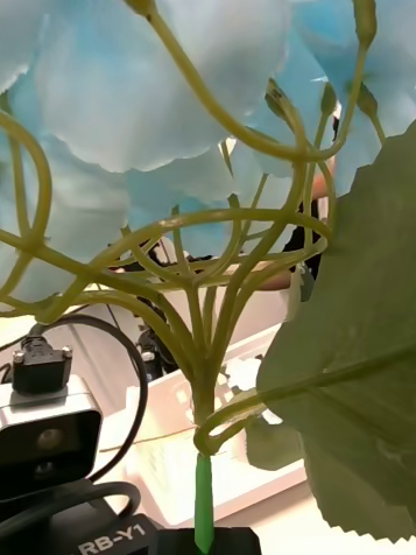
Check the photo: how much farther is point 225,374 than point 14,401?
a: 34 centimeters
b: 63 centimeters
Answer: b
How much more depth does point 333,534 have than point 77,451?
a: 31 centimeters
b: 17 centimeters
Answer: a
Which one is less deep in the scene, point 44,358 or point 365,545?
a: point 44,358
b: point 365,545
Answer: a
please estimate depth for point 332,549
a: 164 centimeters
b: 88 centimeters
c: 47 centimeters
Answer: c
